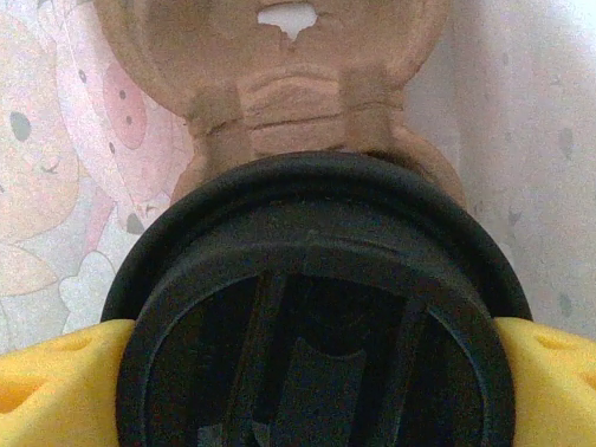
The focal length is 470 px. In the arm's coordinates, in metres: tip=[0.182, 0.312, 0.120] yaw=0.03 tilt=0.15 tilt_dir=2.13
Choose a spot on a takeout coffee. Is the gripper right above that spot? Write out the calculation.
Takeout coffee: pixel (318, 317)
Going straight down, the gripper lands at: (314, 344)
Gap right in the image ≈ 0.001 m
Gap up in the image ≈ 0.011 m
Image right, in the arm's axes = (cos(yaw), sin(yaw)) = (cos(0.03), sin(0.03)) = (1.000, 0.030)
Image up, in the arm's axes = (-sin(yaw), cos(yaw)) = (-0.030, 1.000)
Move = gap right * image right + gap up * image up = 0.001 * (1.000, 0.030) + 0.011 * (-0.030, 1.000) = (0.001, 0.011) m
Goal = tip + move = (0.182, 0.312) + (0.001, 0.011) = (0.183, 0.323) m
Length of the move = sqrt(0.001^2 + 0.011^2) = 0.011 m
Lined up (within 0.02 m)? 0.011 < 0.02, so yes
